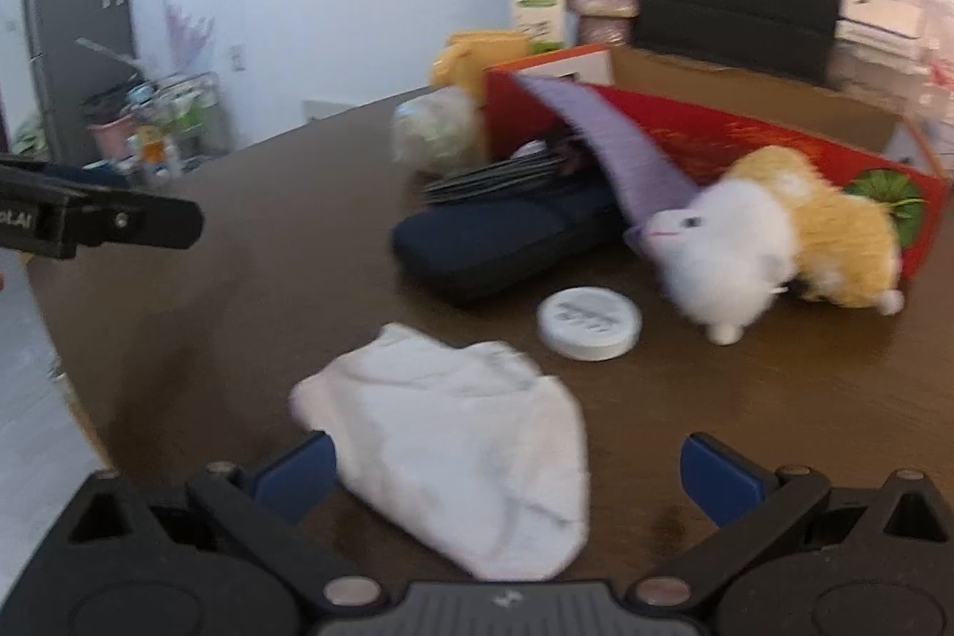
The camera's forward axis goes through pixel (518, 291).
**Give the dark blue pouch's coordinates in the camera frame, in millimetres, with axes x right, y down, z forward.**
-7, -32, 244

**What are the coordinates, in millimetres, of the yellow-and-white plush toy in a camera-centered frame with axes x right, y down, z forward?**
120, -35, 213

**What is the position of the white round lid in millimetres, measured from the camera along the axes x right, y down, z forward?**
34, 6, 220

